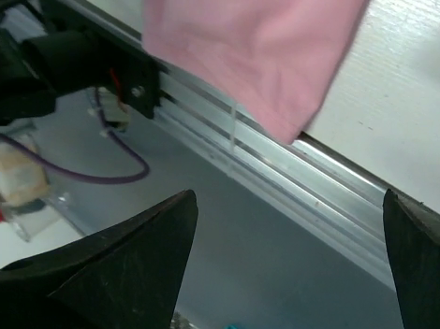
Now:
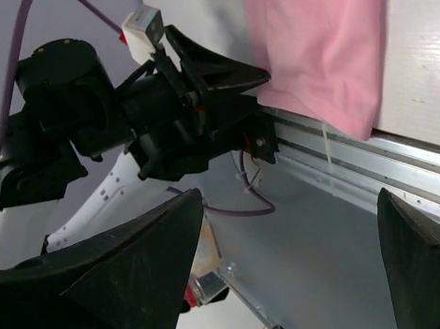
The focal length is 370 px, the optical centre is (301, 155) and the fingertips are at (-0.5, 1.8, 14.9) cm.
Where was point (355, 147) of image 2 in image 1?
[267, 137]
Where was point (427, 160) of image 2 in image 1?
[349, 179]
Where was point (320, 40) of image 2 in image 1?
[261, 11]
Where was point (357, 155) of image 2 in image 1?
[267, 146]
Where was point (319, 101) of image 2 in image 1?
[240, 83]
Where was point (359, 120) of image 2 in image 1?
[289, 122]
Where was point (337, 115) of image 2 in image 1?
[263, 108]
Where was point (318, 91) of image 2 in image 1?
[241, 69]
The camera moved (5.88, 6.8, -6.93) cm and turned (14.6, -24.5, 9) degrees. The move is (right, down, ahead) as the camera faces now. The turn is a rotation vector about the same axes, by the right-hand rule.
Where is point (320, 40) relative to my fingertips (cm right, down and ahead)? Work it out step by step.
In image 1: (261, 11)
Lens distortion: small
Without the rotation = (261, 11) rotated by (-14.6, 24.5, -9) degrees = (406, 105)
Shift in x = 406 − 320 = 86 px
Pixels from centre = 406 − 301 = 105 px
Depth = (focal length × move right − pixels from centre × move ahead) / shift = (370 × 5.88 − 105 × (-6.93)) / 86 = (2175.6 − (-727.65)) / 86 = 2903.25 / 86 = 33.8 cm
Right of the camera = (x − centre x) × depth / focal length = (320 − 301) × 33.8 / 370 = 1.7 cm
Down from the camera = (y − centre y) × depth / focal length = (40 − 155) × 33.8 / 370 = -10.5 cm
From the fingertips = (right, down, depth) − fingertips = (1.7, -10.5, 33.8) − (-0.5, 1.8, 14.9) = (2.2, -12.3, 18.9) cm
Is that point where the fingertips would close? no
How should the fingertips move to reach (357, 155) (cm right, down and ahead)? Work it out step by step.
In image 1: (267, 146)
Lens distortion: small
Without the rotation = (267, 146) rotated by (-14.6, 24.5, -9) degrees = (439, 238)
Shift in y = 238 − 155 = 83 px
Pixels from centre = 238 − 155 = 83 px
Depth = (focal length × move down − pixels from centre × move ahead) / shift = (370 × 6.8 − 83 × (-6.93)) / 83 = (2516 − (-575.19)) / 83 = 3091.19 / 83 = 37.2 cm
Right of the camera = (x − centre x) × depth / focal length = (357 − 301) × 37.2 / 370 = 5.6 cm
Down from the camera = (y − centre y) × depth / focal length = (155 − 155) × 37.2 / 370 = 0.0 cm
From the fingertips = (right, down, depth) − fingertips = (5.6, 0.0, 37.2) − (-0.5, 1.8, 14.9) = (6.1, -1.8, 22.3) cm
Is that point where the fingertips would close? no
